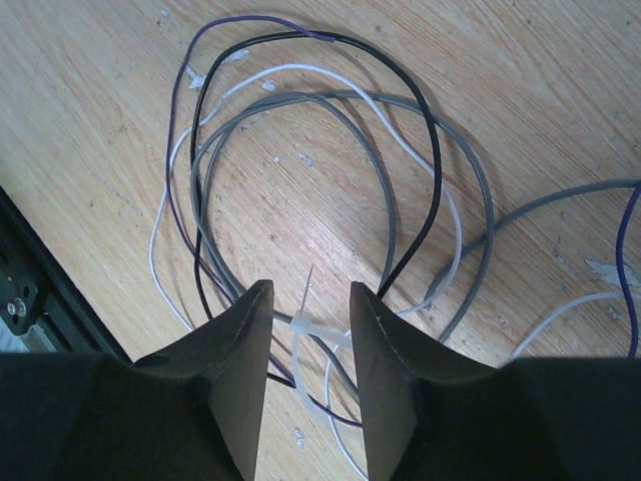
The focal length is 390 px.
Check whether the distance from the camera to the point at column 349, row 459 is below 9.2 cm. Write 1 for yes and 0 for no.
0
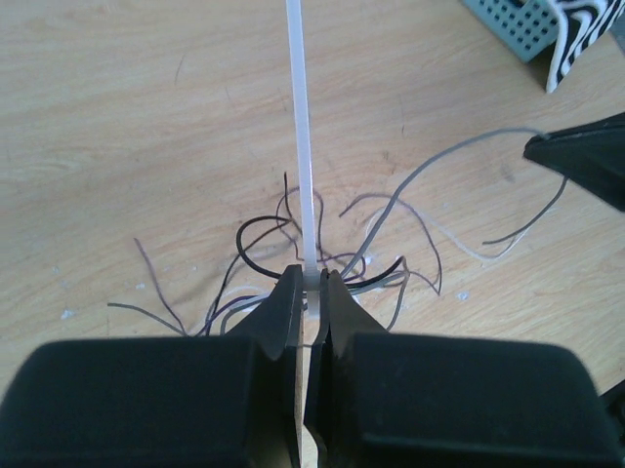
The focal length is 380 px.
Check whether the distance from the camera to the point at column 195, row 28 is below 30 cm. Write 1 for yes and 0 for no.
0
